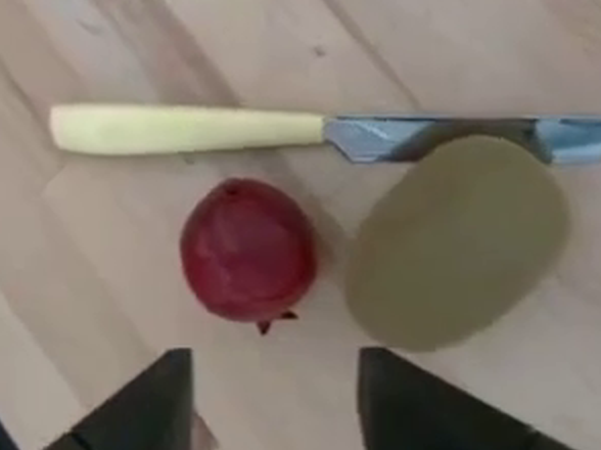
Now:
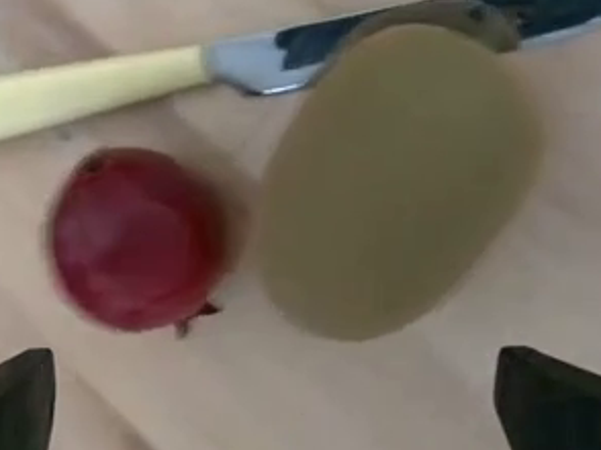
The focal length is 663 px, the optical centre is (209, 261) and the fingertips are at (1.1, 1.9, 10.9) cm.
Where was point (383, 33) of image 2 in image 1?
[468, 139]
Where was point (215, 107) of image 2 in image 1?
[319, 162]
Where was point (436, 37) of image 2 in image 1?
[509, 149]
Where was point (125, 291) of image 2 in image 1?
[238, 288]
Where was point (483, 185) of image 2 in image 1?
[527, 255]
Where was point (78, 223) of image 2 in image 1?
[214, 231]
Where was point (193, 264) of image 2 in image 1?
[293, 278]
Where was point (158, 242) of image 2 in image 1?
[273, 257]
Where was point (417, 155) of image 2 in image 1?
[485, 227]
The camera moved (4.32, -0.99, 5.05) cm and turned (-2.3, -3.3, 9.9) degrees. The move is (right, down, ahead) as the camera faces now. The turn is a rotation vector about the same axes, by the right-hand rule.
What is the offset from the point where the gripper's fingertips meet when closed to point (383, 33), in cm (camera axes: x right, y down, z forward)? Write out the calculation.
In image 1: (468, 139)
Lens distortion: small
With the camera's turn undone = (468, 139) rotated by (2.3, 3.3, -9.9) degrees = (487, 60)
Shift in x = 487 - 383 = 104 px
Pixels from centre = 487 - 209 = 278 px
Depth = (focal length × move right - pixels from centre × move ahead) / shift = (663 × 4.32 - 278 × 5.05) / 104 = (2864.16 - 1403.9) / 104 = 1460.26 / 104 = 14.0 cm
Right of the camera = (x - centre x) × depth / focal length = (383 - 209) × 14.0 / 663 = 3.7 cm
Down from the camera = (y - centre y) × depth / focal length = (33 - 261) × 14.0 / 663 = -4.8 cm
From the fingertips = (right, down, depth) - fingertips = (3.7, -4.8, 14.0) - (1.1, 1.9, 10.9) = (2.6, -6.7, 3.1) cm
Between the fingers? no
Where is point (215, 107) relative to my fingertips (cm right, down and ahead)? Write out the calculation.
In image 1: (319, 162)
Lens distortion: small
With the camera's turn undone = (319, 162) rotated by (2.3, 3.3, -9.9) degrees = (338, 112)
Shift in x = 338 - 215 = 123 px
Pixels from centre = 338 - 209 = 129 px
Depth = (focal length × move right - pixels from centre × move ahead) / shift = (663 × 4.32 - 129 × 5.05) / 123 = (2864.16 - 651.45) / 123 = 2212.71 / 123 = 18.0 cm
Right of the camera = (x - centre x) × depth / focal length = (215 - 209) × 18.0 / 663 = 0.2 cm
Down from the camera = (y - centre y) × depth / focal length = (107 - 261) × 18.0 / 663 = -4.2 cm
From the fingertips = (right, down, depth) - fingertips = (0.2, -4.2, 18.0) - (1.1, 1.9, 10.9) = (-0.9, -6.1, 7.1) cm
Between the fingers? no
